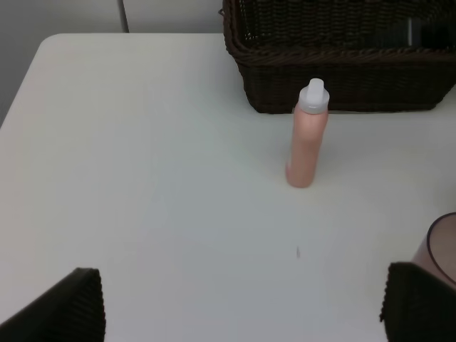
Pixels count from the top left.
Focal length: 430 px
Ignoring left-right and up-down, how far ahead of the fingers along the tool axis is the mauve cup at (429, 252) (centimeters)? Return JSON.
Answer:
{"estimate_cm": 14.9}
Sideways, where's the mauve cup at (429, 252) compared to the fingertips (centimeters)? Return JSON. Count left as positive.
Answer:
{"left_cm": -13.2}
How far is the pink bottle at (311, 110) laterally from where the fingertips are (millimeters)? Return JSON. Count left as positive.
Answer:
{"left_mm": -70}
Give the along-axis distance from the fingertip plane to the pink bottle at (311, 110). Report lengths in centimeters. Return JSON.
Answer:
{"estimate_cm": 28.1}
